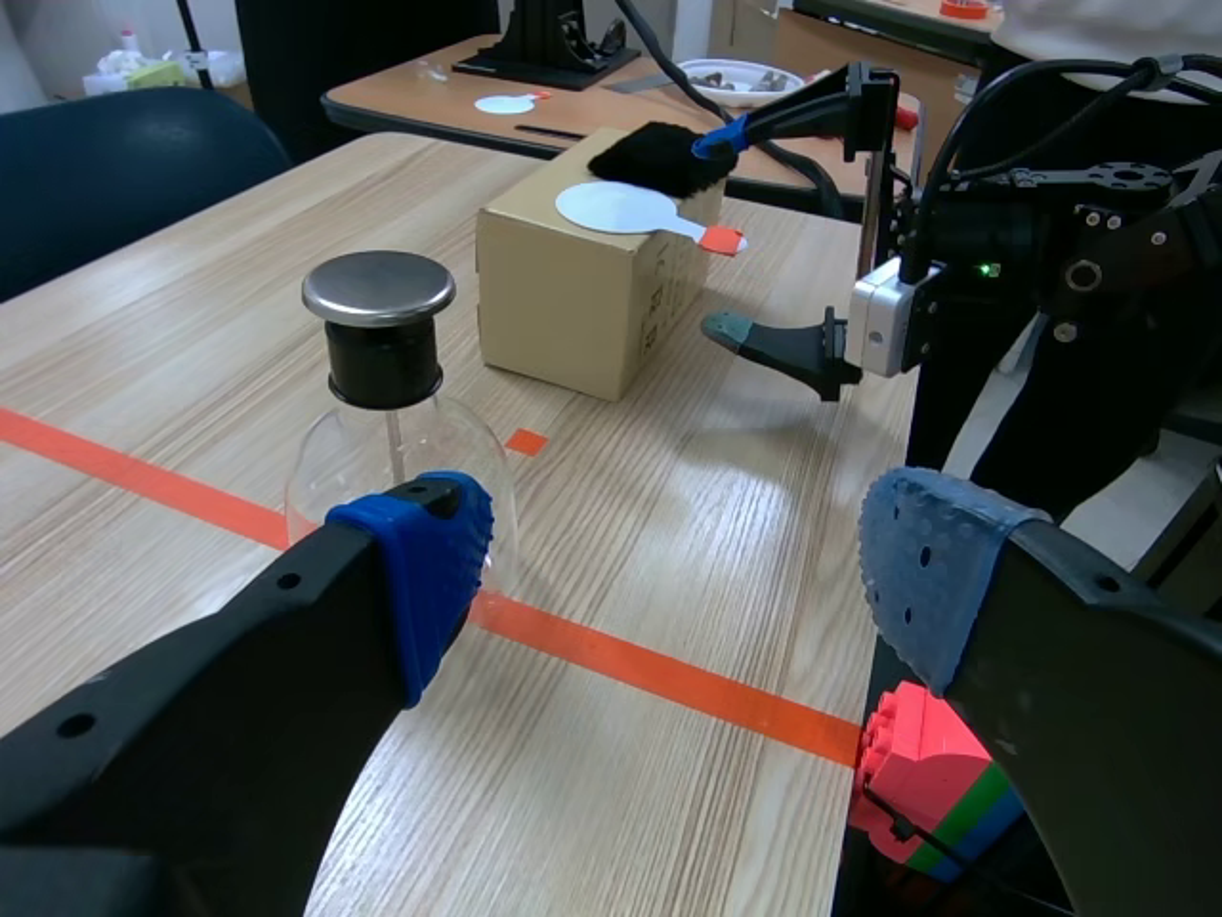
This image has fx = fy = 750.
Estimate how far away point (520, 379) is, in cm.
48.1
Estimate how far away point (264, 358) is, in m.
0.482
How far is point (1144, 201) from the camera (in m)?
0.328
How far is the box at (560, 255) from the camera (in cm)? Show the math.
Actual span ≈ 12.9 cm
Opposite edges: (513, 188), (639, 368)
Span in pixels = sqrt((639 - 513)^2 + (368 - 188)^2) = 220 px
Distance from the camera = focal length * actual span / span in pixels = 750 * 12.9 / 220 = 44.0 cm
